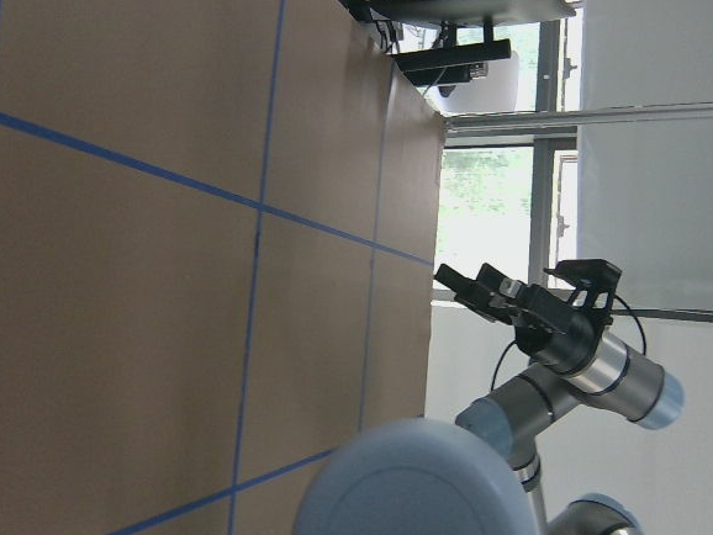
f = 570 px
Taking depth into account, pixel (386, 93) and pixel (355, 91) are 0.145 m apart.
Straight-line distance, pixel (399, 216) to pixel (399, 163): 0.119 m.
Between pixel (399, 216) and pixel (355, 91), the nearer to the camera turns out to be pixel (355, 91).
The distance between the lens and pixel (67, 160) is 0.550 m.
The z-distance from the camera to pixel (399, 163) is 1.276 m.
